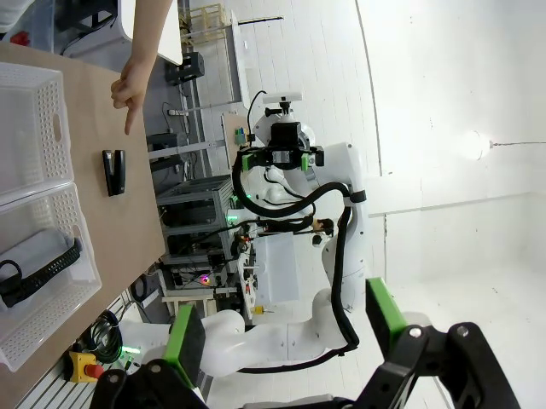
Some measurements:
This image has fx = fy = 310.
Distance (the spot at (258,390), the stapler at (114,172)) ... 261cm.
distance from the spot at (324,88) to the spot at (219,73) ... 132cm.
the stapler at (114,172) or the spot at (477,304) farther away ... The spot at (477,304).
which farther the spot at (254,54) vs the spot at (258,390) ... The spot at (254,54).
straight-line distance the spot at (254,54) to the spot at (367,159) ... 194cm.
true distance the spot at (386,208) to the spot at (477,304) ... 171cm.
